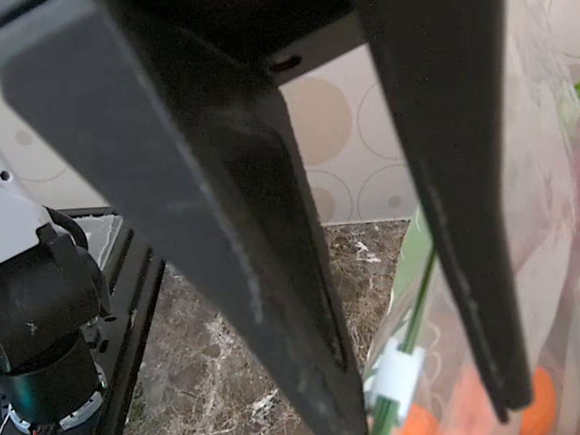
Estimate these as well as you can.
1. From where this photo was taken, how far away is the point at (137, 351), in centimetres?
approx. 49.9 centimetres
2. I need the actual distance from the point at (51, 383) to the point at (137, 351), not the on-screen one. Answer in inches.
approx. 4.0 inches
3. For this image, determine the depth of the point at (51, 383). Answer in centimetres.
approx. 40.3 centimetres
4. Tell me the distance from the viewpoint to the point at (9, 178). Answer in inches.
approx. 14.1 inches
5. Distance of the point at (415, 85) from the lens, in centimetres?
approx. 6.9 centimetres
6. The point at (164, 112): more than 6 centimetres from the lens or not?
yes
